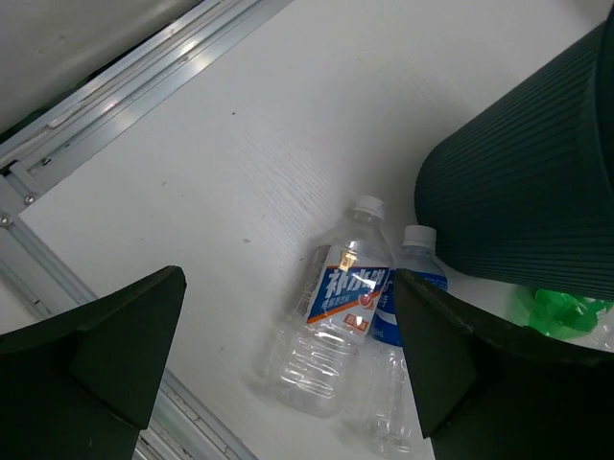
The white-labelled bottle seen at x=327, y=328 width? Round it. It measures about 6 centimeters.
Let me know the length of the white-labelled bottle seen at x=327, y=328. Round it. Roughly 19 centimeters at its longest.
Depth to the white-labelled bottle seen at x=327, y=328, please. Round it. Estimated at 31 centimeters.
